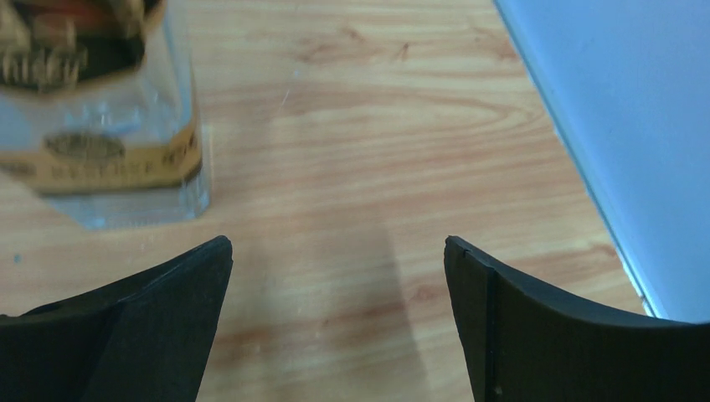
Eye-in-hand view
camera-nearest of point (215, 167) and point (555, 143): Point (215, 167).
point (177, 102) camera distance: 10.3 centimetres.
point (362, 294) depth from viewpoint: 18.4 centimetres.
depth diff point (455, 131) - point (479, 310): 13.3 centimetres.
